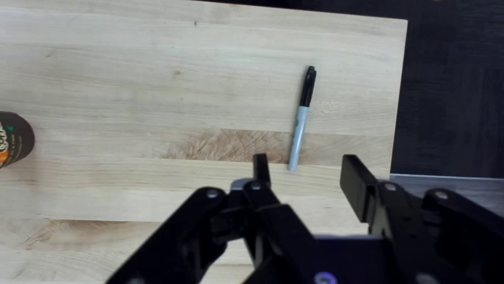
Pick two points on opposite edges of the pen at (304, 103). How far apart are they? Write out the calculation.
Real size ≈ 13.6 cm
Edges: (290, 171), (312, 66)
Apparent size = sqrt((312 - 290)^2 + (171 - 66)^2) = 107 px
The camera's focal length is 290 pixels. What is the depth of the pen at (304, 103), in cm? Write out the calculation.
Depth = focal length * real size / apparent size = 290 * 13.6 / 107 = 36.9 cm
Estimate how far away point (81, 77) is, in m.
0.347
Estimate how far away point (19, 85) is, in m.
0.343
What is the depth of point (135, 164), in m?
0.366
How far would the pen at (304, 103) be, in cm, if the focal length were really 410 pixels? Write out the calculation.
Depth = focal length * real size / apparent size = 410 * 13.6 / 107 = 52.1 cm
